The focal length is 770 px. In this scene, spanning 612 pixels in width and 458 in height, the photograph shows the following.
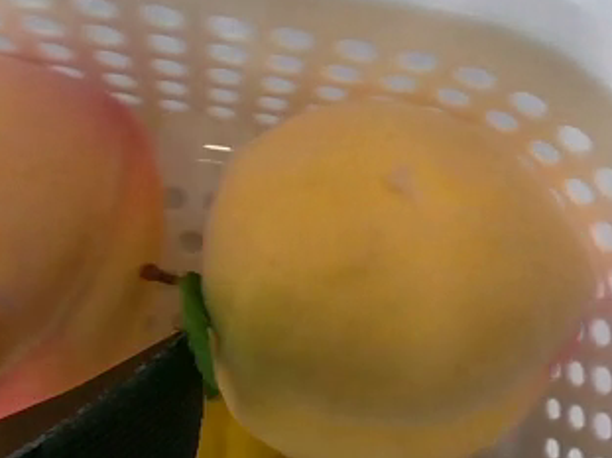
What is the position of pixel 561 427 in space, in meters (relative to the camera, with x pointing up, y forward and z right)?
(-0.047, 0.178, 0.062)

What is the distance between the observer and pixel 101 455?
3.83 inches

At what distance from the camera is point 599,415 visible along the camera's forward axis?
166 mm

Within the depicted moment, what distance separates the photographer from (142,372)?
11.9 cm

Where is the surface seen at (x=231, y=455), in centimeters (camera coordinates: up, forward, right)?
(-4.6, 16.3, -1.5)

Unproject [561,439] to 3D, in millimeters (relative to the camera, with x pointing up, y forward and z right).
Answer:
(-50, 178, 62)

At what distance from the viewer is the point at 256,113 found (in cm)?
18.9

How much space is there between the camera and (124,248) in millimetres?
174

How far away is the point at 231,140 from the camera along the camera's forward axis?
195 millimetres

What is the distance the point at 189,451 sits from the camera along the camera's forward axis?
13.8 centimetres

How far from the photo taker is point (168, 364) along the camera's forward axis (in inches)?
5.18

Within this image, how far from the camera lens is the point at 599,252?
6.32 inches
